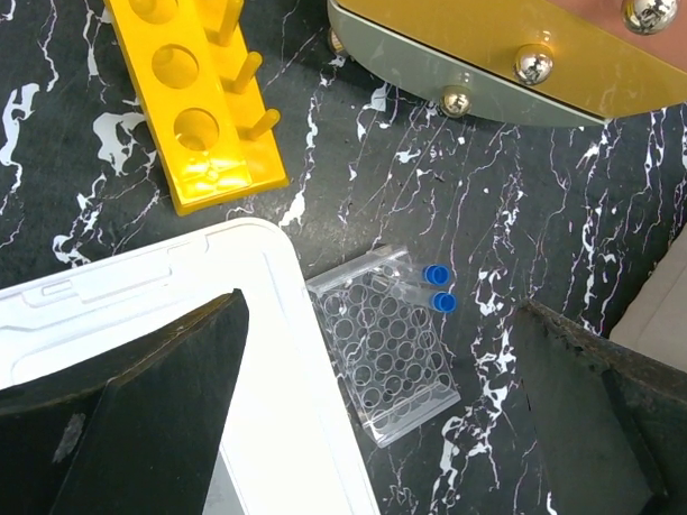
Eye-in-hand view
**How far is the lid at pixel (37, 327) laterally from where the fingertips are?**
20.5 cm left

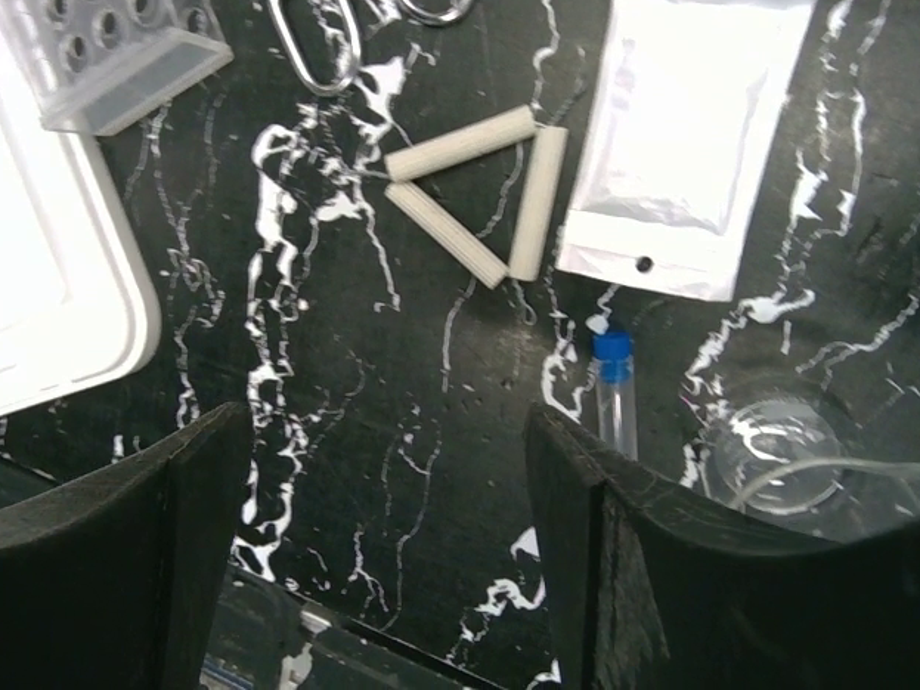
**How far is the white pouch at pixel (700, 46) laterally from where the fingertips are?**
10.1 cm right

